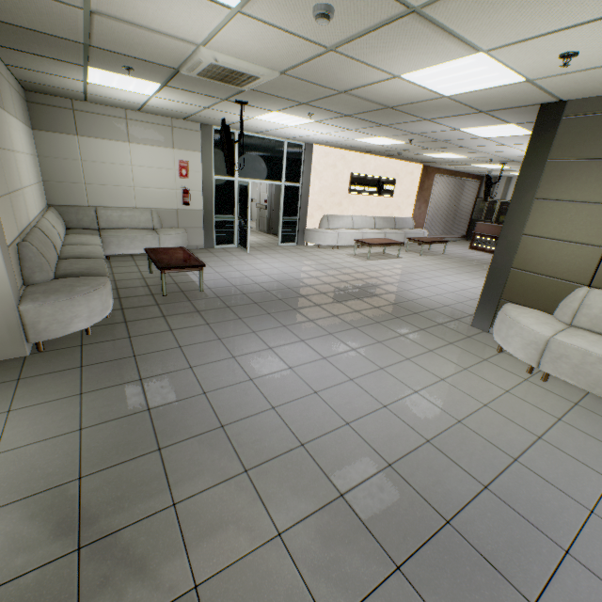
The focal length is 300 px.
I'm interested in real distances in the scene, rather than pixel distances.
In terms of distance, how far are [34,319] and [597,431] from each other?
5883 millimetres

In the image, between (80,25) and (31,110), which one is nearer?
(80,25)

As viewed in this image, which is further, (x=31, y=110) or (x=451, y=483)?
(x=31, y=110)

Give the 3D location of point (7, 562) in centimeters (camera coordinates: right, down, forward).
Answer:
(-156, 139, 159)

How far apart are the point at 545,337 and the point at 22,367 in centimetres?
585

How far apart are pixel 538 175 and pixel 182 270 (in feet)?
18.3

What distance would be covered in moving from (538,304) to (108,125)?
918 centimetres

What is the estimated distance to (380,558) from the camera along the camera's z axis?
1766 millimetres

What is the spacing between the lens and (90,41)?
3359 mm

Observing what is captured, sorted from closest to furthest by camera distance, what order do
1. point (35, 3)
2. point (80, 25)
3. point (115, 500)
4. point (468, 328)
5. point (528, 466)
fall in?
point (115, 500) < point (528, 466) < point (35, 3) < point (80, 25) < point (468, 328)

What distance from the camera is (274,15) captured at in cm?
250

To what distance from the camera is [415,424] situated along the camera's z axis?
9.27ft

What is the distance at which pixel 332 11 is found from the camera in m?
2.32

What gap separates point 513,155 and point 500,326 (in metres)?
6.82

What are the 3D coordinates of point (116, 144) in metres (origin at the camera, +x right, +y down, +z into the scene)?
(-4.34, -3.68, 7.07)

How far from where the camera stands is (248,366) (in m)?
3.48

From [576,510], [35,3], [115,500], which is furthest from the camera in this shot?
[35,3]

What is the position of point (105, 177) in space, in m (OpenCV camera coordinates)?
(-4.66, -2.95, 7.18)

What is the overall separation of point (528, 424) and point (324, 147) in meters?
9.63

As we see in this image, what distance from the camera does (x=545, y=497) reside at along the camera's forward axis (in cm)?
223

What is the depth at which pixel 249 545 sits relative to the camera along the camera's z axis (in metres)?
1.77

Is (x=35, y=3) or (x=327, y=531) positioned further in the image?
(x=35, y=3)

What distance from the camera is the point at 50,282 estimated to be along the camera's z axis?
367 cm
